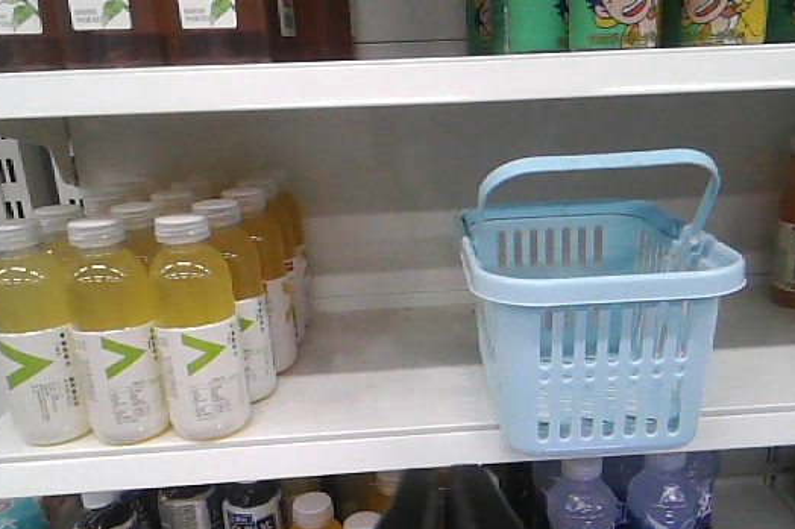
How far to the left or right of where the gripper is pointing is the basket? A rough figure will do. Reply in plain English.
Measured left/right from the fingertips, the basket sits 113 mm right.
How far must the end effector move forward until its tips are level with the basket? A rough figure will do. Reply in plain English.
Moving straight along its axis, the tool tip reaches the level of the basket after 381 mm.
